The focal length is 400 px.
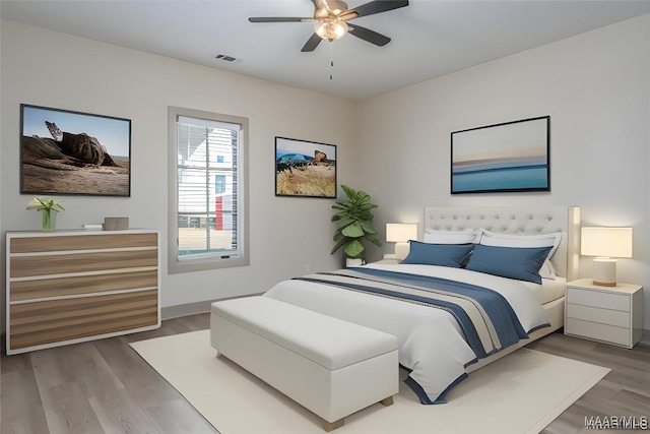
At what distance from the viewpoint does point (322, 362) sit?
6.80ft

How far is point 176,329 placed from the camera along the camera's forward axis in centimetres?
394

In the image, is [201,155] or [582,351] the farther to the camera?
[201,155]

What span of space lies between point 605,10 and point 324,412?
3.90 metres

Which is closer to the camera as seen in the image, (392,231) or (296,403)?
(296,403)

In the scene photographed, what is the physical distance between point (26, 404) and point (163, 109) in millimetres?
3050

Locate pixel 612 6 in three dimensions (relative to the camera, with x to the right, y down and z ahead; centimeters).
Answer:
(241, -176, 333)

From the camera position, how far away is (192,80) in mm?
4590

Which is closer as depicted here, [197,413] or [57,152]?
[197,413]

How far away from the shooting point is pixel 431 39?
12.9 ft

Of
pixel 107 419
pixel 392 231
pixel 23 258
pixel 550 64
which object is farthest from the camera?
pixel 392 231

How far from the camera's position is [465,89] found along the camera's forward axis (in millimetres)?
4836

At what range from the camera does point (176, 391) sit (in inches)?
101

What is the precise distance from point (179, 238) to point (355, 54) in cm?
287

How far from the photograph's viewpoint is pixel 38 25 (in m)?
3.62

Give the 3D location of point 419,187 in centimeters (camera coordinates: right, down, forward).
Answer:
(128, -40, 536)

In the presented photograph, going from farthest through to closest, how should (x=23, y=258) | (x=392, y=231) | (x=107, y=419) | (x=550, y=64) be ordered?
(x=392, y=231)
(x=550, y=64)
(x=23, y=258)
(x=107, y=419)

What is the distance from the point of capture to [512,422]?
2156 mm

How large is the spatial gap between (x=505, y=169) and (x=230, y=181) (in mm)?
3268

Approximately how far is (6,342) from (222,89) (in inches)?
130

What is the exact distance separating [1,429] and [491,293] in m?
3.10

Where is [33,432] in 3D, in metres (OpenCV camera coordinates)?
(-1.52, 1.12, 2.08)

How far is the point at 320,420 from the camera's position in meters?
2.20
